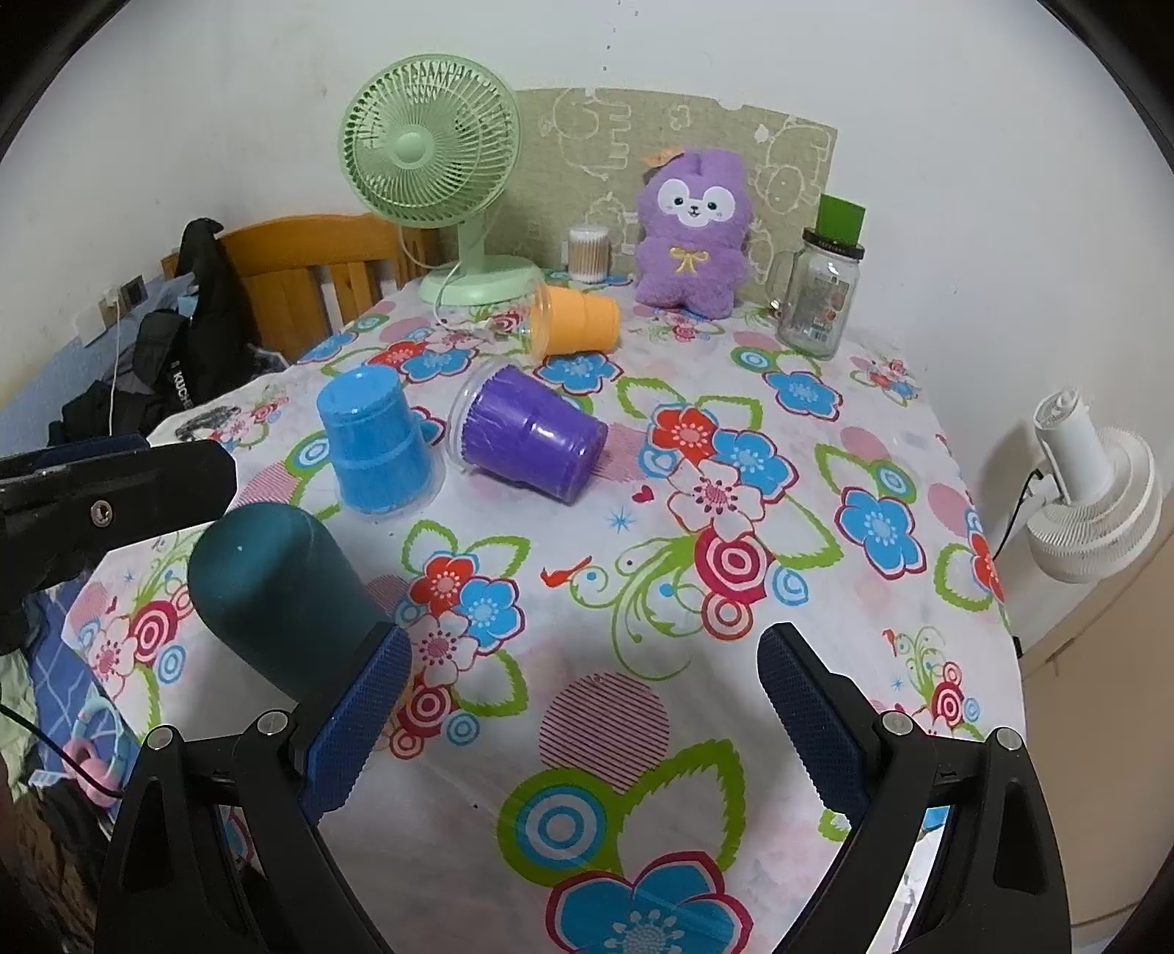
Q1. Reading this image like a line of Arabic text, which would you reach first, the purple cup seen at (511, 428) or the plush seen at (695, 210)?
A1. The plush

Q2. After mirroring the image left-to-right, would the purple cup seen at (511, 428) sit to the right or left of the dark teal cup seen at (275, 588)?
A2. Left

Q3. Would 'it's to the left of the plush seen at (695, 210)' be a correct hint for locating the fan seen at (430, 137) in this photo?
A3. Yes

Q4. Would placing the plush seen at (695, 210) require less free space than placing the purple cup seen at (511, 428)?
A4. No

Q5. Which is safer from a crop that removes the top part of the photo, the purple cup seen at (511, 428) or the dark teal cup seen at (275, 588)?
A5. The dark teal cup

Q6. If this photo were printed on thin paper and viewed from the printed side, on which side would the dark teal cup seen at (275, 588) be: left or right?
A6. Left

